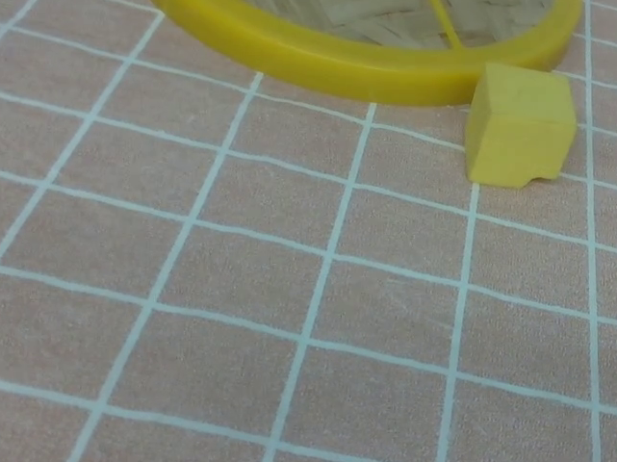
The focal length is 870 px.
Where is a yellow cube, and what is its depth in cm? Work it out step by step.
Location: (522, 116)
Edges: (511, 187), (531, 71)
Span in the image = √((531 − 511)² + (187 − 71)²) = 118 px
True span ≈ 4.6 cm
Depth = focal length × true span / span in the image = 870 × 4.6 / 118 = 33.9 cm
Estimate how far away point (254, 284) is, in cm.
28.0
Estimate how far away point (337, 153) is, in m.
0.337
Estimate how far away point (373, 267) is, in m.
0.300
